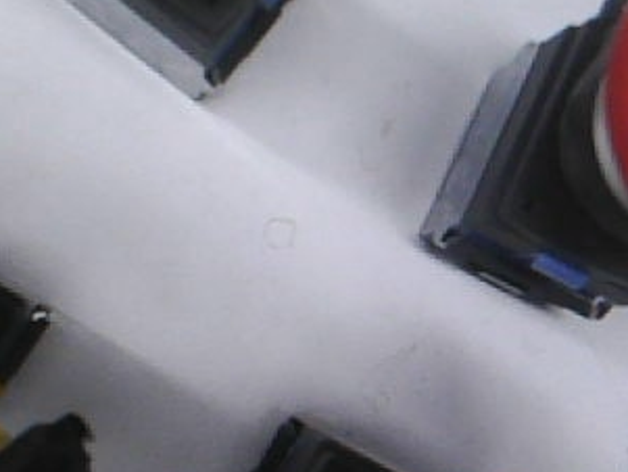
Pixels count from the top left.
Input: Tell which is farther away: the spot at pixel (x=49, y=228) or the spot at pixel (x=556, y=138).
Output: spot at pixel (x=49, y=228)
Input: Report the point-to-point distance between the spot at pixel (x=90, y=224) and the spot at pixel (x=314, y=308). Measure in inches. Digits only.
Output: 1.5
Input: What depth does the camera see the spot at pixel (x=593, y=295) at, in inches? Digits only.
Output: 6.1
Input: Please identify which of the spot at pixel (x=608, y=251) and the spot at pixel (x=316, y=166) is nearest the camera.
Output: spot at pixel (x=608, y=251)
